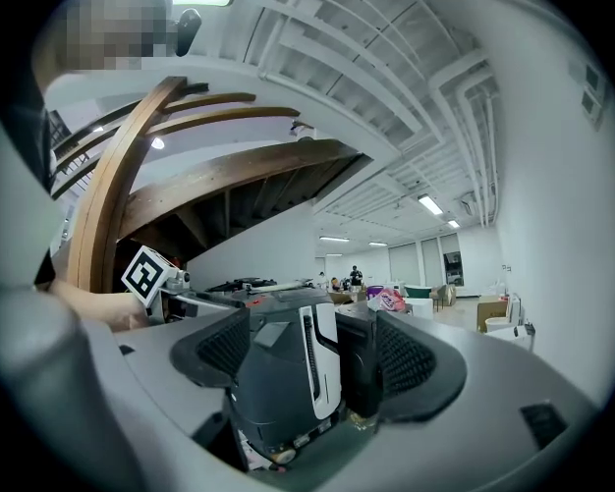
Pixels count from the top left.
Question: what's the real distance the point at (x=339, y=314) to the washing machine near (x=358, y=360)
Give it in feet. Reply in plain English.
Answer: ~1.1 feet

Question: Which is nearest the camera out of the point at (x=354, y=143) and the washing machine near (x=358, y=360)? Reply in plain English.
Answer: The washing machine near (x=358, y=360) is the nearer one.

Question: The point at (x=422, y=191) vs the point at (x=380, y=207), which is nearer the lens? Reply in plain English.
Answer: The point at (x=422, y=191) is nearer.

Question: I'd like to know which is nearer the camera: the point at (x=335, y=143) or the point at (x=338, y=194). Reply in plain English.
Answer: Should be the point at (x=335, y=143).

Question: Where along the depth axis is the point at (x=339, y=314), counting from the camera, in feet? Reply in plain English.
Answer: Looks like 3.4 feet.

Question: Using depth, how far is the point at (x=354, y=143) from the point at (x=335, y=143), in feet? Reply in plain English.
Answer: Somewhere around 0.7 feet.

